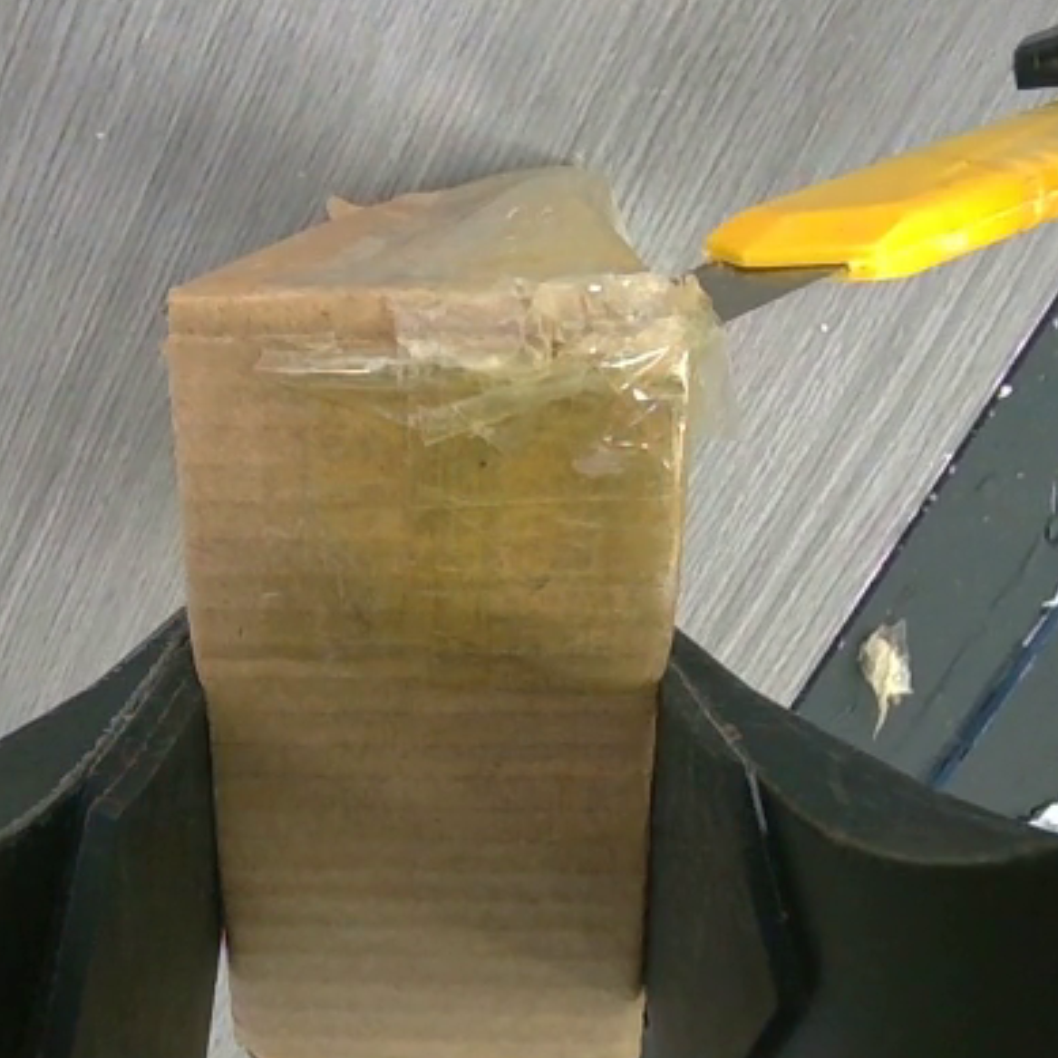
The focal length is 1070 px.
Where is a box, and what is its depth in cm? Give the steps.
Pixel: (431, 732)
Edges: (191, 624), (673, 624)
Size in pixels = 673 − 191 = 482 px
Real size ≈ 4.9 cm
Distance from the camera = focal length × real size / size in pixels = 1070 × 4.9 / 482 = 10.9 cm
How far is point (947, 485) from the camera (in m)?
0.32
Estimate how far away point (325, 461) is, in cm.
10.3
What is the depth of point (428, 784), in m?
0.11
